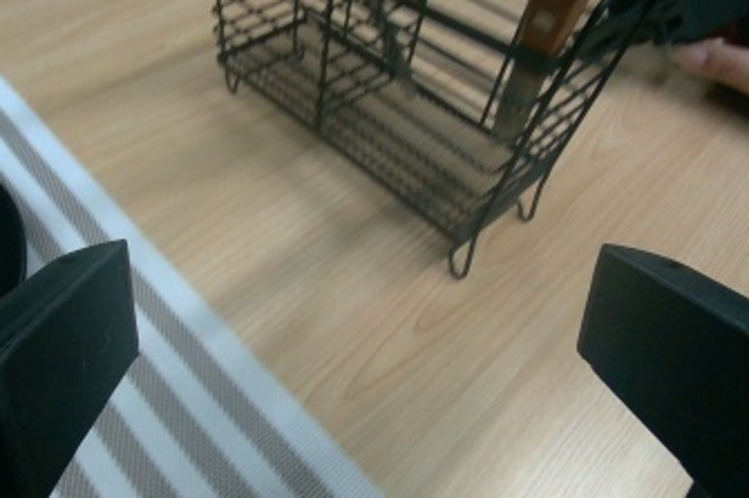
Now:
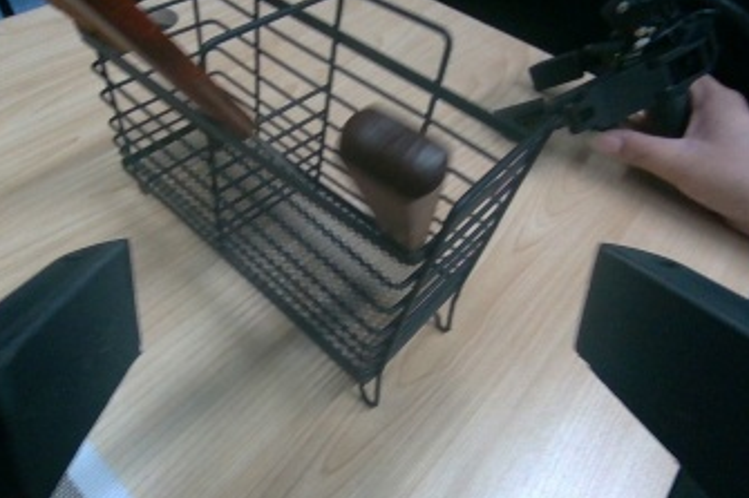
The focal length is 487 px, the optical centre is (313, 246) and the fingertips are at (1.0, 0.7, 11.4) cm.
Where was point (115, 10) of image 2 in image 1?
out of view
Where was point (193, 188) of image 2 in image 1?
[295, 82]
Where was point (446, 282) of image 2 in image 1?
[534, 167]
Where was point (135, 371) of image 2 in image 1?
[233, 239]
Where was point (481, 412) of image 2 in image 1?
[564, 290]
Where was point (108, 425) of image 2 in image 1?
[211, 280]
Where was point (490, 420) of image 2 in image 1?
[573, 298]
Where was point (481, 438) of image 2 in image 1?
[565, 312]
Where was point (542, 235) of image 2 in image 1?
[619, 146]
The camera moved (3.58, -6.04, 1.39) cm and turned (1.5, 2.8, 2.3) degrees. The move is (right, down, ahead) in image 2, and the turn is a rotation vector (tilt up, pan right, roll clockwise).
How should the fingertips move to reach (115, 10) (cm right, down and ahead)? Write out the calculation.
Match in image 1: out of view, so can't triangulate
Estimated depth ≈ 12.3 cm
Right of the camera = (x - centre x) * depth / focal length = (115 - 313) * 12.3 / 487 = -5.0 cm
Down from the camera = (y - centre y) * depth / focal length = (10 - 246) * 12.3 / 487 = -6.0 cm
Offset = (right, down, depth) - fingertips = (-5.0, -6.0, 12.3) - (1.0, 0.7, 11.4) = (-6.0, -6.7, 0.9) cm
Between the fingers? no
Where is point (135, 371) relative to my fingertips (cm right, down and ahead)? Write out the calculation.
Match in image 1: (233, 239)
Lens distortion: small
With the camera's turn undone = (233, 239) rotated by (-1.5, -2.8, -2.3) degrees = (208, 255)
Shift in y = 255 - 371 = -116 px
Pixels from centre = 255 - 246 = 9 px
Depth = (focal length * move down - pixels from centre * move ahead) / shift = (487 * (-6.04) - 9 * 1.39) / (-116) = (-2941.48 - 12.51) / (-116) = -2953.99 / (-116) = 25.5 cm
Right of the camera = (x - centre x) * depth / focal length = (135 - 313) * 25.5 / 487 = -9.3 cm
Down from the camera = (y - centre y) * depth / focal length = (371 - 246) * 25.5 / 487 = 6.5 cm
Offset = (right, down, depth) - fingertips = (-9.3, 6.5, 25.5) - (1.0, 0.7, 11.4) = (-10.3, 5.8, 14.1) cm
Between the fingers? no
